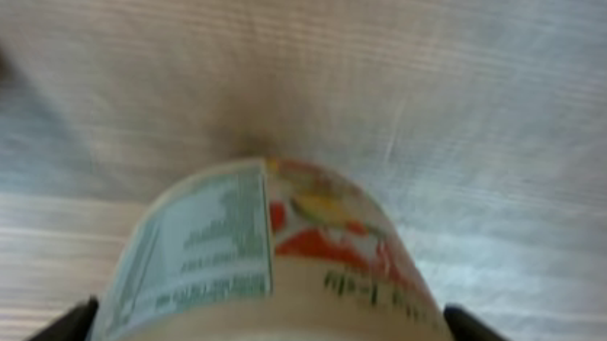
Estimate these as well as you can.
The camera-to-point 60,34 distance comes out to 11.4 cm.
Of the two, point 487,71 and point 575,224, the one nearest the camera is point 487,71.
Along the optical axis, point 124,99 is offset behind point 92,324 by 4.0 cm.
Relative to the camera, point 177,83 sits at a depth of 12.5 cm.
